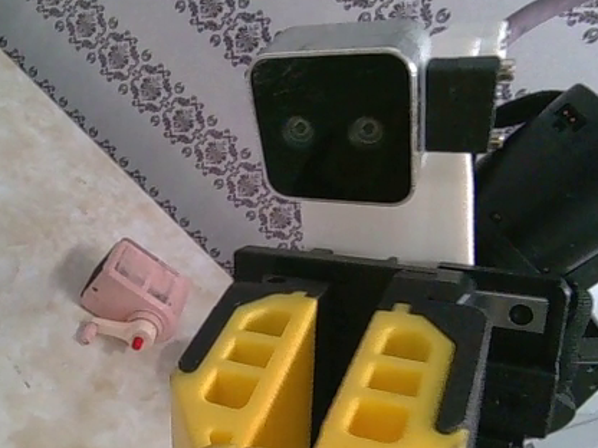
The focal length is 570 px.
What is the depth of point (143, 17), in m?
0.708
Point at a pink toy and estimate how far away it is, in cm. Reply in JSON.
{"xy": [134, 303], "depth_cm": 49.8}
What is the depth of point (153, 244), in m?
0.649
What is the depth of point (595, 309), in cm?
28.7
